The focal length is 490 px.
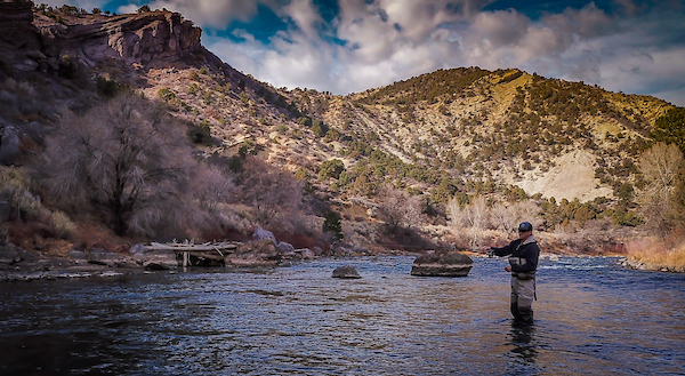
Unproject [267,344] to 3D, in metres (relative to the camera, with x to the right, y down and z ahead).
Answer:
(-1.37, 2.87, 9.02)

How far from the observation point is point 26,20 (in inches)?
2260

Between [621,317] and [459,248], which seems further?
[459,248]

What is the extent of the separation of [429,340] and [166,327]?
5456mm

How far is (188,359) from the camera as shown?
305 inches

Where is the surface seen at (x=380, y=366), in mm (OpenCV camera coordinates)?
(595, 2770, 7637)

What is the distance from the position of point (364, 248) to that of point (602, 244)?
3803cm

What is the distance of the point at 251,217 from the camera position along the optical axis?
50344 mm

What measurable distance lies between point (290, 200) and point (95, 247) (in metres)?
29.1

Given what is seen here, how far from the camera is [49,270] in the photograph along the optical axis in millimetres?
20375

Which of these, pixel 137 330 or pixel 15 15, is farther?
pixel 15 15

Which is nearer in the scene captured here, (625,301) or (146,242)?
(625,301)

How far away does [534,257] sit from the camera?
405 inches

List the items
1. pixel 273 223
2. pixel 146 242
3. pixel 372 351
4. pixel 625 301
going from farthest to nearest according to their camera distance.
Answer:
1. pixel 273 223
2. pixel 146 242
3. pixel 625 301
4. pixel 372 351

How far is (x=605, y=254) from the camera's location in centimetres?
6769

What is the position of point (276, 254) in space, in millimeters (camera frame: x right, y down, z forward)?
(-4567, 4606, 34156)

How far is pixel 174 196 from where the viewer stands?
111ft

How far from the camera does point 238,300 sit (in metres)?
15.1

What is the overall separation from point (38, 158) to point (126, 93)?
787 centimetres

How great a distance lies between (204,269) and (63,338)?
19795 mm

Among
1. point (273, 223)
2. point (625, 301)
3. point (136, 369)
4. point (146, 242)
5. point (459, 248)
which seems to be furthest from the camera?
point (459, 248)

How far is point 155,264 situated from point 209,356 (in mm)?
18981

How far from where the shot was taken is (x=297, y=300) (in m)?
15.5
